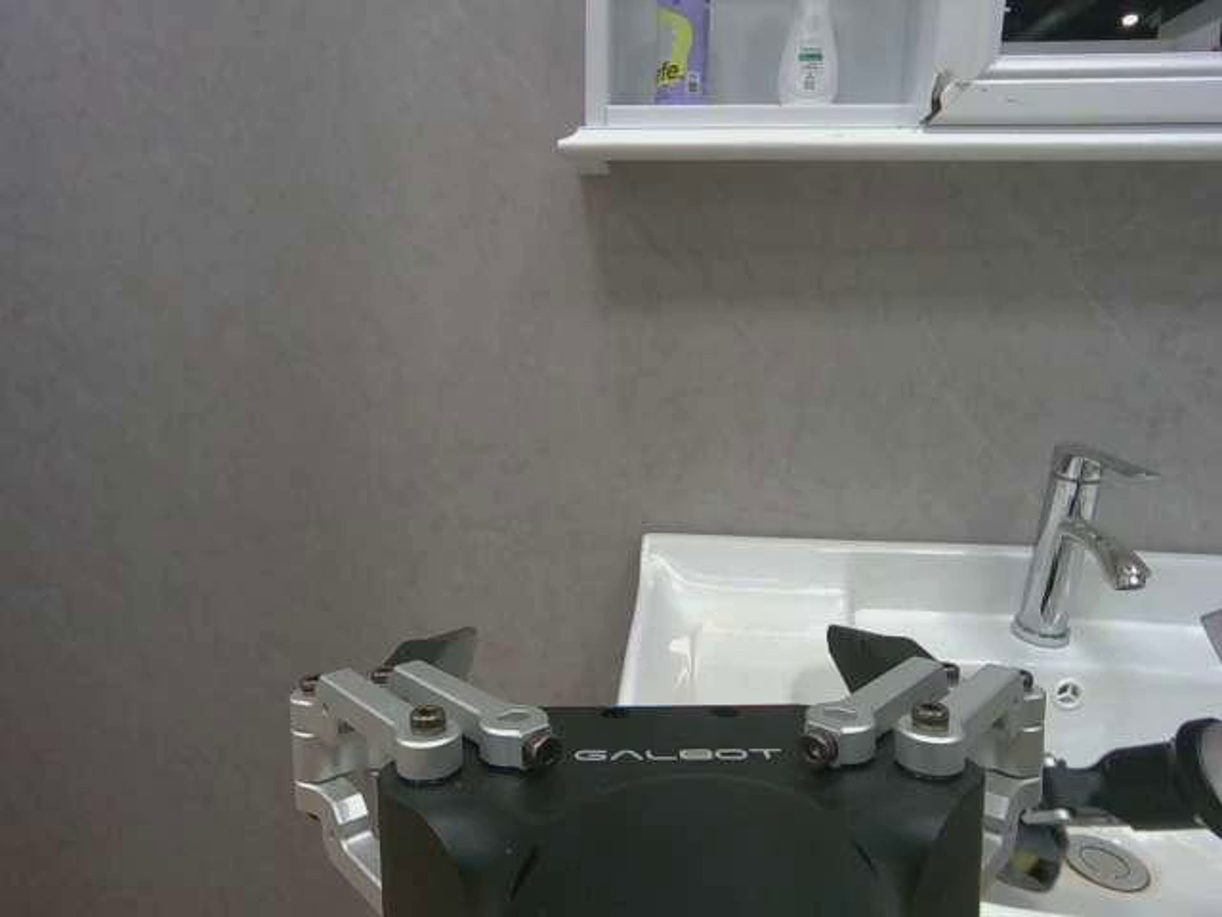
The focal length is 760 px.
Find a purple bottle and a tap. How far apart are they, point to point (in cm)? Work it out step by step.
Purple bottle: pixel (680, 85), depth ~ 62.9 cm
Tap: pixel (1072, 533), depth ~ 67.0 cm
Gap across the image ~ 52.1 cm
Depth gap = 67.0 - 62.9 = 4.1 cm
Distance = sqrt(gap across the image**2 + depth gap**2) = sqrt(52.1**2 + 4.1**2) = 52.3 cm
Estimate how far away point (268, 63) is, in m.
0.737
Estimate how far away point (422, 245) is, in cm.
76.7
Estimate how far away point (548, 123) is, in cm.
72.7
